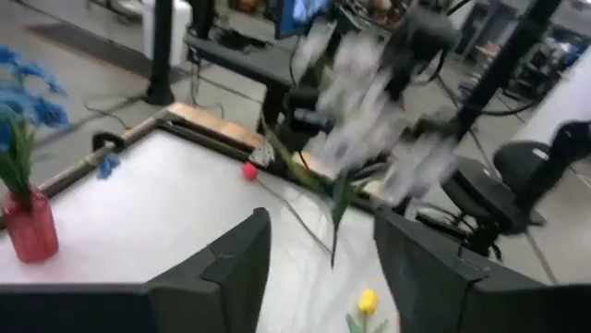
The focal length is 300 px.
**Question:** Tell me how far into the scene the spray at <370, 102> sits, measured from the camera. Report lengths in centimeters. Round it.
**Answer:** 32 cm

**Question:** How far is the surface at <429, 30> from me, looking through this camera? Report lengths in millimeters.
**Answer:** 309 mm

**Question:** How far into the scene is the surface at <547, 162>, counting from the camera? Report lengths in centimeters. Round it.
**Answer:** 71 cm

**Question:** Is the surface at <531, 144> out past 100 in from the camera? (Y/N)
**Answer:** N

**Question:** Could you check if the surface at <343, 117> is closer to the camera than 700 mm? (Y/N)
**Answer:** Y

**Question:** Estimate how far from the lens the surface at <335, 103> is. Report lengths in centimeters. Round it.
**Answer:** 33 cm

